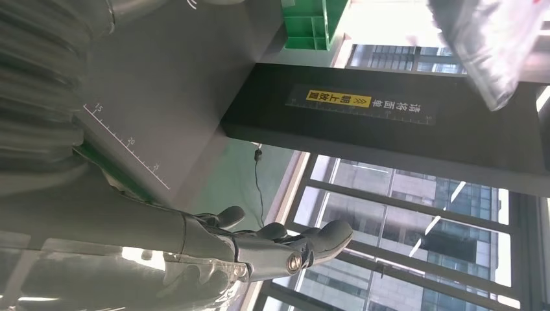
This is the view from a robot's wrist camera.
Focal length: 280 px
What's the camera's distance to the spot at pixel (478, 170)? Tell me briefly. 0.298 m.
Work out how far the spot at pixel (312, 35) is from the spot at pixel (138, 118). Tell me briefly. My estimate is 0.422 m.
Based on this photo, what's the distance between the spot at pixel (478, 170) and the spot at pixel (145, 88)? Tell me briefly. ~0.366 m
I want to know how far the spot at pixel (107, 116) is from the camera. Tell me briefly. The depth is 0.260 m.
